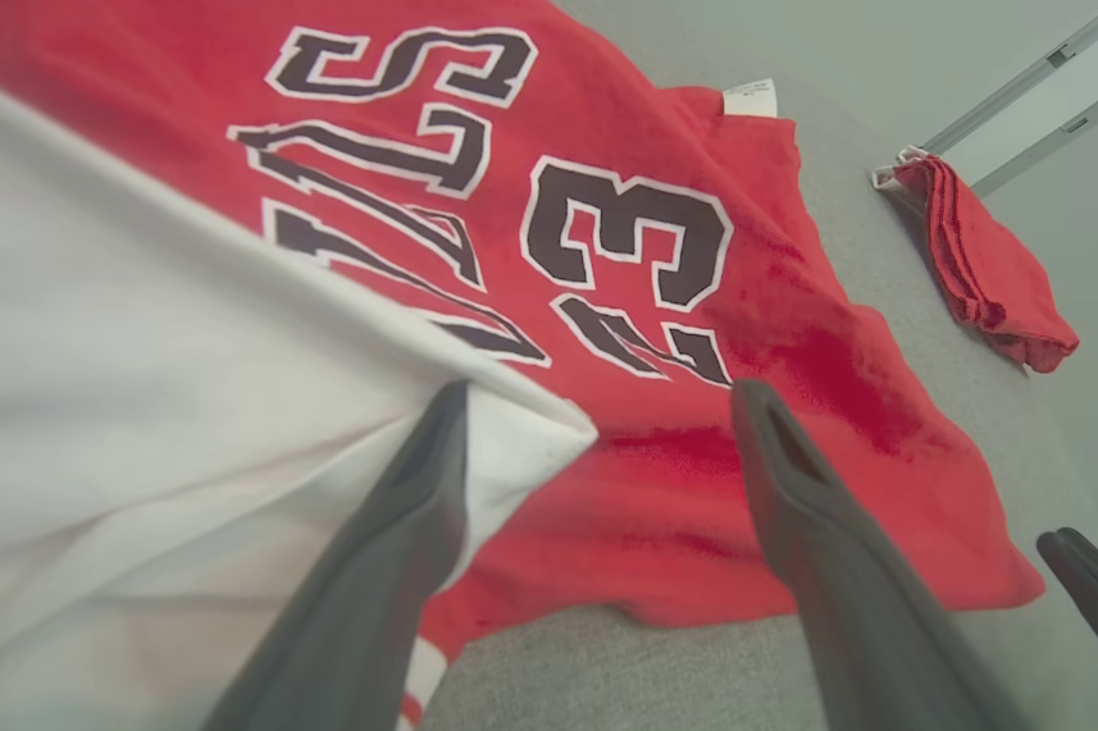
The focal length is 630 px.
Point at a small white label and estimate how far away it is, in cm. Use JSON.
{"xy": [751, 99], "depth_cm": 29.8}
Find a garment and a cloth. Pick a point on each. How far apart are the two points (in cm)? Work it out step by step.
Garment: pixel (329, 73), depth ≈ 15.8 cm
Cloth: pixel (991, 272), depth ≈ 41.7 cm
Gap in the image plane ≈ 32.3 cm
Depth gap = 41.7 - 15.8 = 25.9 cm
Straight-line distance = sqrt(gap in the image plane^2 + depth gap^2) = sqrt(32.3^2 + 25.9^2) = 41.4 cm
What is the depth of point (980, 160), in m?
1.097
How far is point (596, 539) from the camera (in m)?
0.144
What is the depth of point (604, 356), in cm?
15.7
